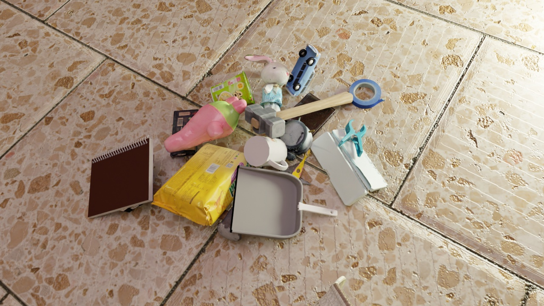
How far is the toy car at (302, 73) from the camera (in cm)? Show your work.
Edges: (313, 45), (293, 96)
True size parallel to the image plane ~ 15.4 cm
Apparent size = sqrt((313 - 293)**2 + (96 - 45)**2) = 55 px
Focal length ~ 390 px
Distance from the camera = focal length * true size / apparent size = 390 * 15.4 / 55 = 109.2 cm
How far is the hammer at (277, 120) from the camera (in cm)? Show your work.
Edges: (244, 117), (351, 102)
True size parallel to the image plane ~ 28.5 cm
Apparent size = sqrt((351 - 244)**2 + (117 - 102)**2) = 108 px
Distance from the camera = focal length * true size / apparent size = 390 * 28.5 / 108 = 102.9 cm
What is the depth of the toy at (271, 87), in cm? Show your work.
Edges: (259, 55), (279, 111)
True size parallel to the image plane ~ 16.6 cm
Apparent size = sqrt((279 - 259)**2 + (111 - 55)**2) = 59 px
Distance from the camera = focal length * true size / apparent size = 390 * 16.6 / 59 = 109.7 cm
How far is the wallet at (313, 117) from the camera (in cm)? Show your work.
Edges: (298, 102), (325, 122)
True size parallel to the image plane ~ 9.6 cm
Apparent size = sqrt((325 - 298)**2 + (122 - 102)**2) = 34 px
Distance from the camera = focal length * true size / apparent size = 390 * 9.6 / 34 = 110.1 cm
